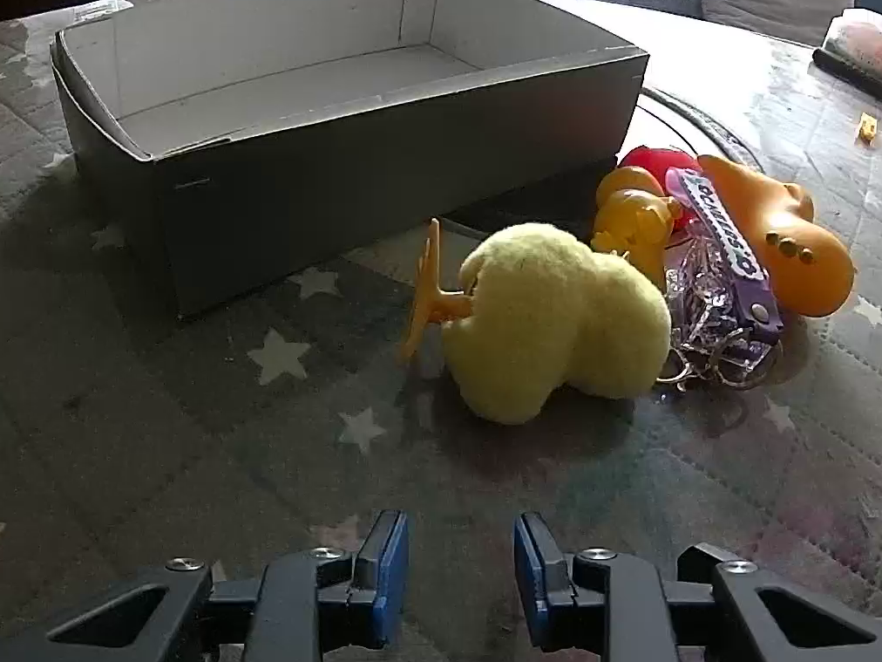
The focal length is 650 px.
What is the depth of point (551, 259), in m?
0.197
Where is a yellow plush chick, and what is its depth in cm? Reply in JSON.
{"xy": [546, 313], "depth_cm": 19.6}
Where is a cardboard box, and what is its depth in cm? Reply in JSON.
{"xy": [261, 128], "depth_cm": 20.1}
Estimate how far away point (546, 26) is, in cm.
36.5
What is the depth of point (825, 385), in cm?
25.4
